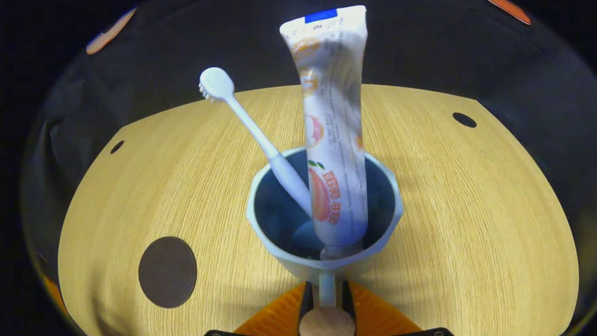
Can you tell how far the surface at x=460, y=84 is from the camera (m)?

0.352 m

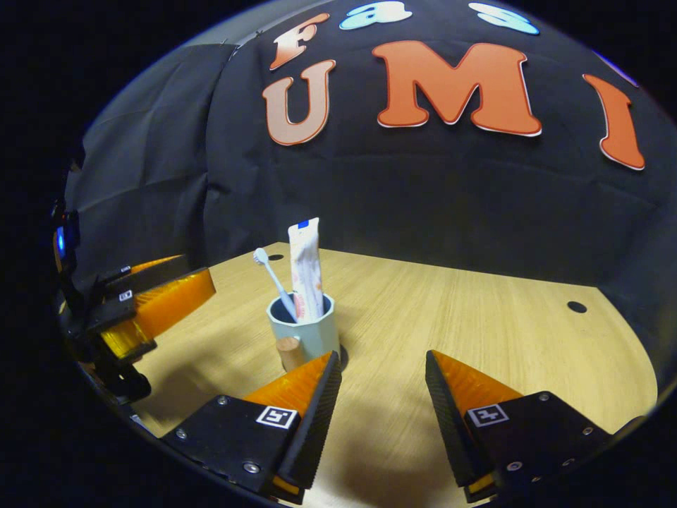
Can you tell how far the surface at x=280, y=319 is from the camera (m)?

0.265 m

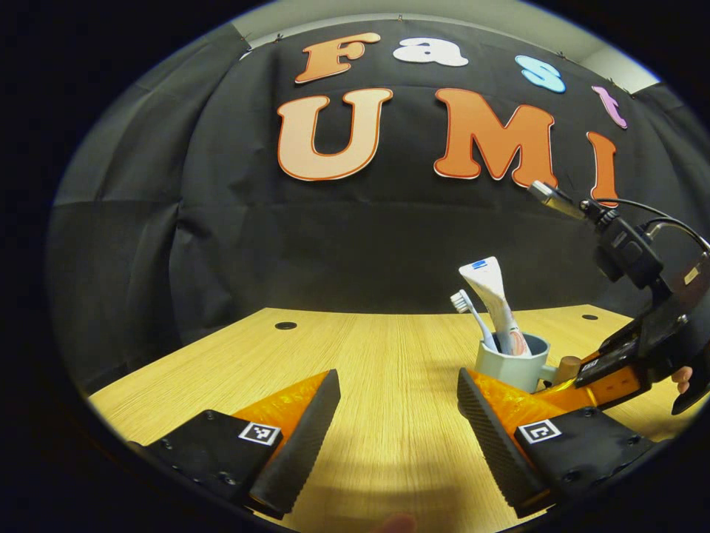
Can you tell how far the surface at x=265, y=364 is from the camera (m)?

0.341 m

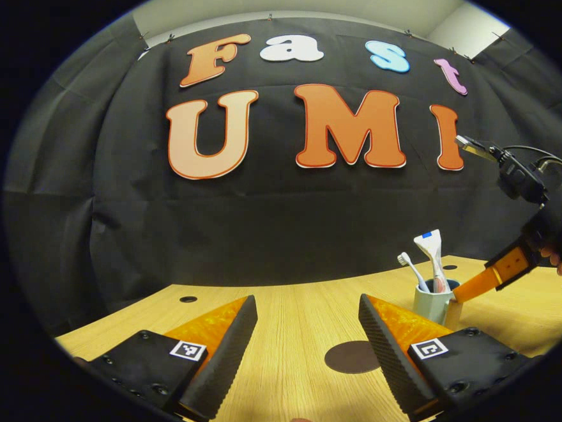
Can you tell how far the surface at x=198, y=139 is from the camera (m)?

0.545 m

